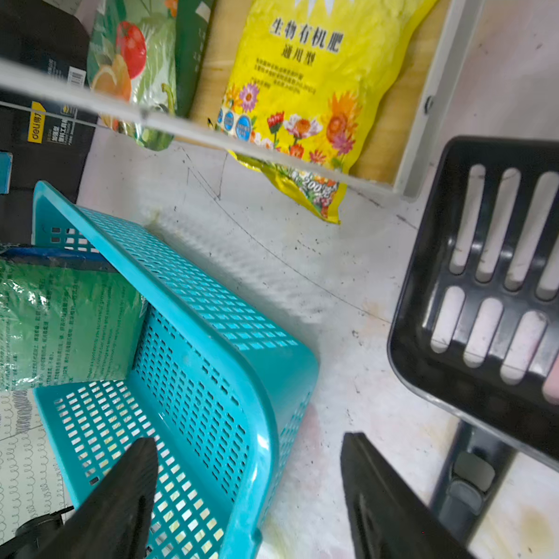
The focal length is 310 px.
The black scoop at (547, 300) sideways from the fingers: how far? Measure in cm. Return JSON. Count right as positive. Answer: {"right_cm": 13.2}
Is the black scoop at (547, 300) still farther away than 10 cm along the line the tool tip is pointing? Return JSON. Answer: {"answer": false}
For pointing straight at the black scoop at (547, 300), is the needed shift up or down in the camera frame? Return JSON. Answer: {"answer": "up"}
